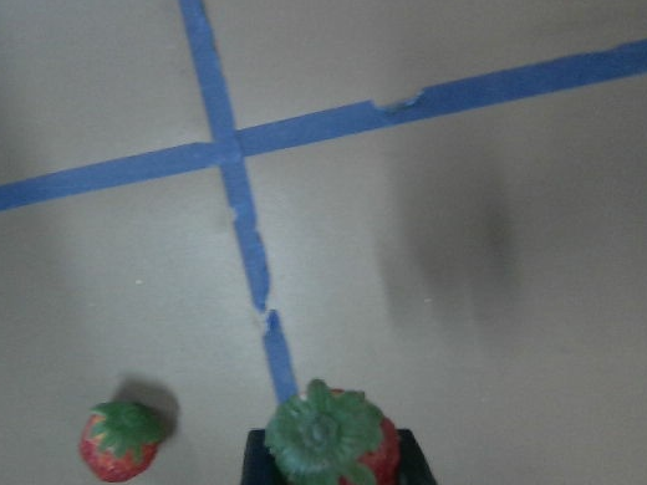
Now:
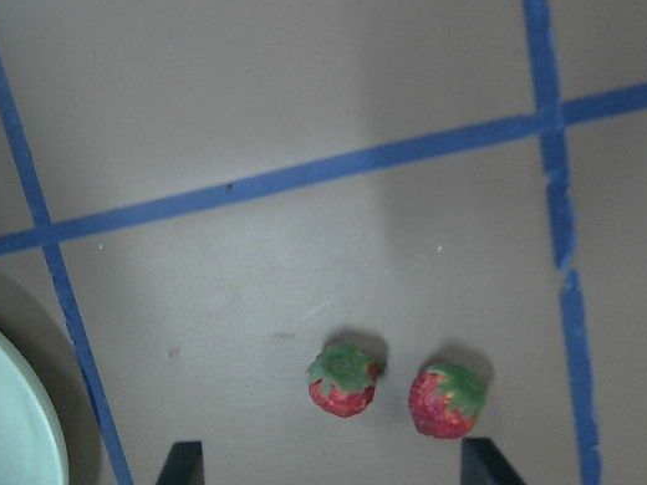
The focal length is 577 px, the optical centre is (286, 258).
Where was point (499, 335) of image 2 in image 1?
[209, 376]
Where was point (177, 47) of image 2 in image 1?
out of view
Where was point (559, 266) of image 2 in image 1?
[260, 306]
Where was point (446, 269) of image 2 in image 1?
[148, 306]
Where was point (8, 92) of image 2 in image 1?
out of view
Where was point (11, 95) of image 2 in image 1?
out of view
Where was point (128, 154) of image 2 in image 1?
out of view
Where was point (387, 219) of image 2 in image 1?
[86, 252]
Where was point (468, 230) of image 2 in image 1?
[164, 266]
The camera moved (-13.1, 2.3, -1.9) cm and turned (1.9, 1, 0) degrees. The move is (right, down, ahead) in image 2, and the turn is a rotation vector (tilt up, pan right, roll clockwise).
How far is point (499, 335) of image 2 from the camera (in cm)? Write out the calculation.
Same point in image 1: (209, 376)
Lens distortion: small
With the camera's turn undone = (209, 376) rotated by (-1.9, -1, 0) degrees = (198, 396)
Shift in x = 198 - 499 = -301 px
Pixels from centre = 198 - 286 = -88 px
Depth = (focal length * move right - pixels from centre * move ahead) / shift = (577 * (-13.1) - (-88) * (-1.9)) / (-301) = (-7558.7 - 167.2) / (-301) = -7725.9 / (-301) = 25.7 cm
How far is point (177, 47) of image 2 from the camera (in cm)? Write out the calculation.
Same point in image 1: out of view, so can't triangulate
Depth ~ 25.5 cm
